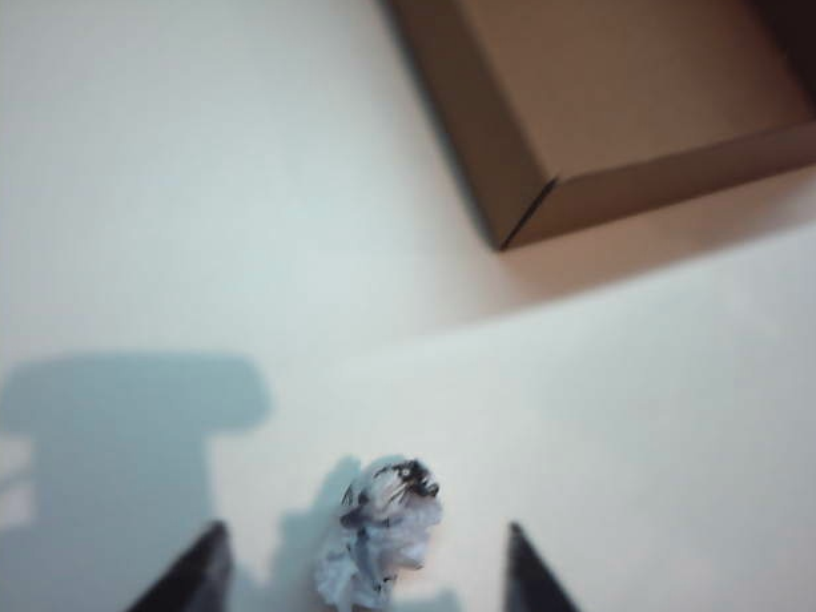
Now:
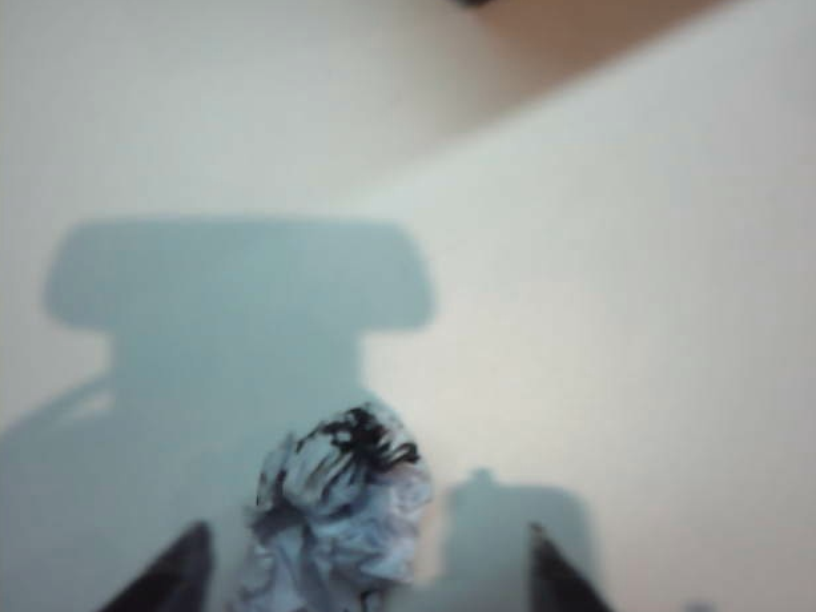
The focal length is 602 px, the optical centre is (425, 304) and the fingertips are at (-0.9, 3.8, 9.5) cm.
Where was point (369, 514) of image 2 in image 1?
[406, 523]
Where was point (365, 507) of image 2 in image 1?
[403, 520]
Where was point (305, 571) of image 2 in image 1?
[358, 555]
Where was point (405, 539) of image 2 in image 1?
[423, 542]
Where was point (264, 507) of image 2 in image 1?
[353, 506]
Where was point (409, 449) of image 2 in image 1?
[435, 487]
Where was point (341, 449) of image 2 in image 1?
[402, 479]
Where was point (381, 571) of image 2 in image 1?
[411, 554]
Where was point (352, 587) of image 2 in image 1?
[385, 569]
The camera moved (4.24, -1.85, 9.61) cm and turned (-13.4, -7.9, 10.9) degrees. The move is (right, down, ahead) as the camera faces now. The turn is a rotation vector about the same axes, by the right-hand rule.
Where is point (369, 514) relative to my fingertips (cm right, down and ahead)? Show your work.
Match in image 1: (406, 523)
Lens distortion: small
Without the rotation = (406, 523) rotated by (13.4, 7.9, -10.9) degrees = (515, 367)
Parallax in y = 367 - 514 = -147 px
Pixels from centre = 367 - 304 = 63 px
Depth = (focal length · move down - pixels from centre · move ahead) / parallax = (602 · (-1.85) - 63 · 9.61) / (-147) = (-1113.7 - 605.43) / (-147) = -1719.13 / (-147) = 11.7 cm
Right of the camera = (x - centre x) · depth / focal length = (369 - 425) · 11.7 / 602 = -1.1 cm
Down from the camera = (y - centre y) · depth / focal length = (514 - 304) · 11.7 / 602 = 4.1 cm
From the fingertips = (right, down, depth) - fingertips = (-1.1, 4.1, 11.7) - (-0.9, 3.8, 9.5) = (-0.2, 0.3, 2.2) cm
If I closed now, would that point be between the fingertips? no
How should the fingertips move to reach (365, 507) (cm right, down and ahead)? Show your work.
Match in image 1: (403, 520)
Lens distortion: small
Without the rotation = (403, 520) rotated by (13.4, 7.9, -10.9) degrees = (512, 365)
Parallax in x = 512 - 365 = 147 px
Pixels from centre = 512 - 425 = 87 px
Depth = (focal length · move right - pixels from centre · move ahead) / parallax = (602 · 4.24 - 87 · 9.61) / 147 = (2552.48 - 836.07) / 147 = 1716.41 / 147 = 11.7 cm
Right of the camera = (x - centre x) · depth / focal length = (365 - 425) · 11.7 / 602 = -1.2 cm
Down from the camera = (y - centre y) · depth / focal length = (507 - 304) · 11.7 / 602 = 3.9 cm
From the fingertips = (right, down, depth) - fingertips = (-1.2, 3.9, 11.7) - (-0.9, 3.8, 9.5) = (-0.3, 0.1, 2.2) cm
If I closed now, would that point be between the fingertips? no
